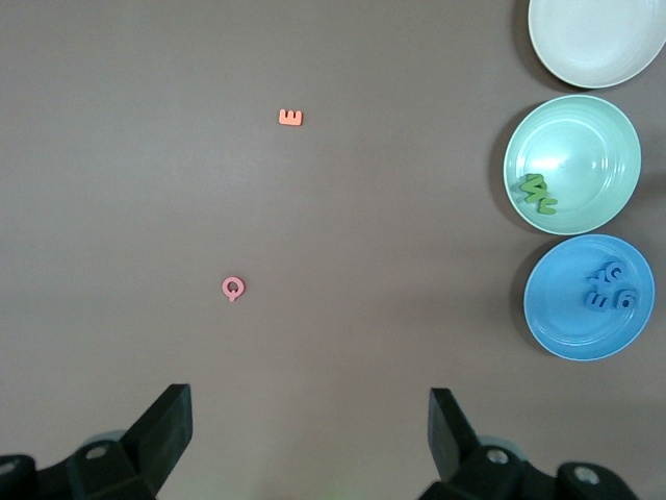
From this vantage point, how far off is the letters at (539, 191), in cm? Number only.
59.0
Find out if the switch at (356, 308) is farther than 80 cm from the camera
not in frame
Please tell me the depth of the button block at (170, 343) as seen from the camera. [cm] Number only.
not found
